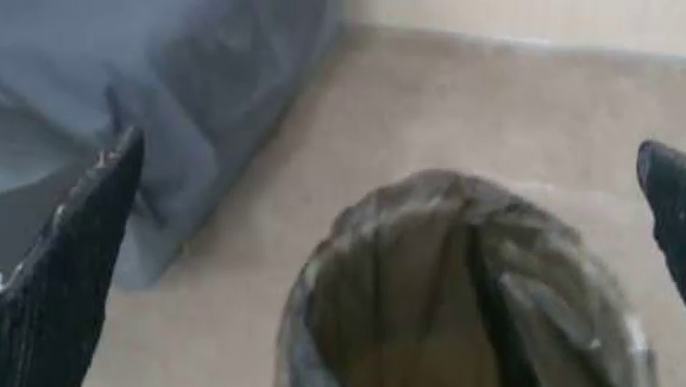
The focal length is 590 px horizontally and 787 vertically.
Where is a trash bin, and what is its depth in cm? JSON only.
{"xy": [465, 385], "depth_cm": 54.8}
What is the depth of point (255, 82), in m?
0.95
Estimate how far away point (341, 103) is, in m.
1.17
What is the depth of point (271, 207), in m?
0.97
